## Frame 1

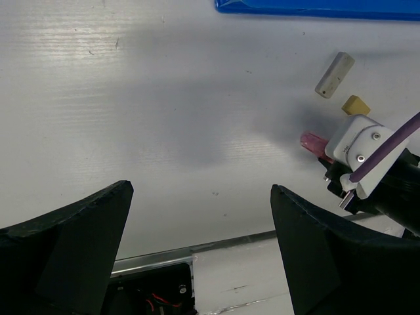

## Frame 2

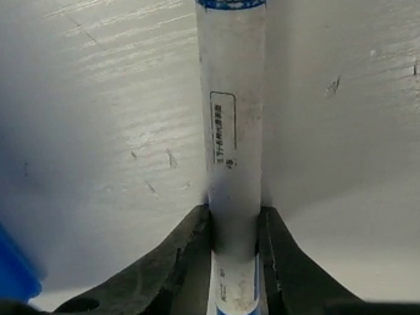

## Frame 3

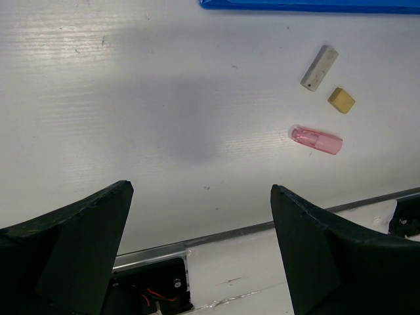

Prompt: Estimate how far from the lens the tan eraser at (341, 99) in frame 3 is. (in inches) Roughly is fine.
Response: I'd say 14 in.

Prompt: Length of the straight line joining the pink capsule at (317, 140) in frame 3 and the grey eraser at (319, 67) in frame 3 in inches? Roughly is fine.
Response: About 4 in.

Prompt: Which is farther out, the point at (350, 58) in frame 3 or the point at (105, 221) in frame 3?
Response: The point at (350, 58) in frame 3 is more distant.

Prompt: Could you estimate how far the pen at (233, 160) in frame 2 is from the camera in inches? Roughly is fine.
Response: Looks like 5 in.

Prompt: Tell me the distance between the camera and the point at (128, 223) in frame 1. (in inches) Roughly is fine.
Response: It's about 13 in away.

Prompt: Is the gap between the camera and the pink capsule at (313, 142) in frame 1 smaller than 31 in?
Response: yes

